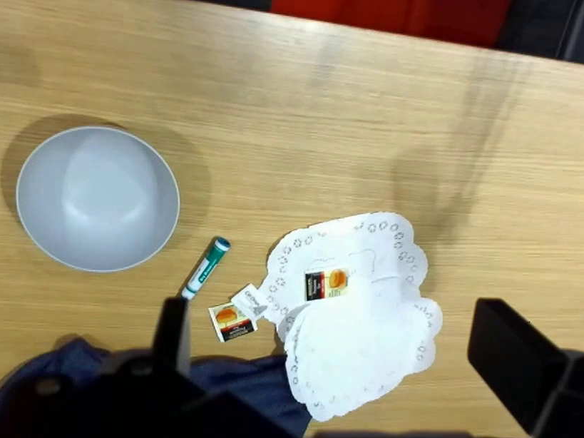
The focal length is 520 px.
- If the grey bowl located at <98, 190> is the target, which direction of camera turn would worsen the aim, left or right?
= right
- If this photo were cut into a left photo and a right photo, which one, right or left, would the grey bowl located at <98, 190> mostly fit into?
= left
